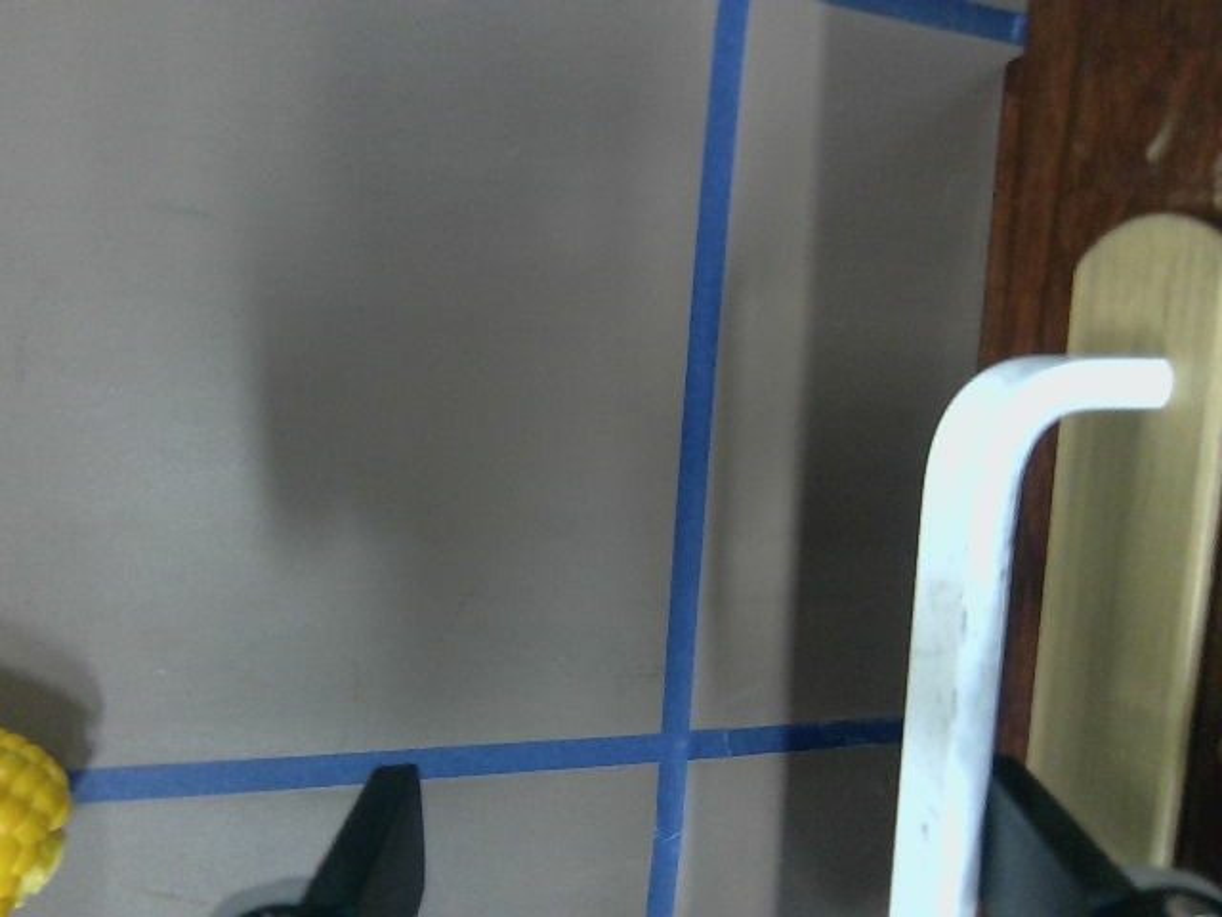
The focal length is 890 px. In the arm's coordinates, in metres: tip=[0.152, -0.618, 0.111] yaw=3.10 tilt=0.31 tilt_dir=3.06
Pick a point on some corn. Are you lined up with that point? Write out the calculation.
Corn: pixel (35, 803)
Where the gripper would land: (541, 605)
Gap right in the image ≈ -0.129 m
Gap up in the image ≈ -0.024 m
Image right, in the arm's axes = (cos(yaw), sin(yaw)) = (cos(3.10), sin(3.10)) = (-0.999, 0.042)
Image up, in the arm's axes = (-sin(yaw), cos(yaw)) = (-0.042, -0.999)
Move = gap right × image right + gap up × image up = -0.129 × (-0.999, 0.042) + (-0.024) × (-0.042, -0.999) = (0.130, 0.019) m
Target = tip + move = (0.152, -0.618) + (0.130, 0.019) = (0.282, -0.599) m
Length of the move = √(0.130² + 0.019²) = 0.131 m
Lined up (within 0.02 m)? 0.131 ≥ 0.02, so no
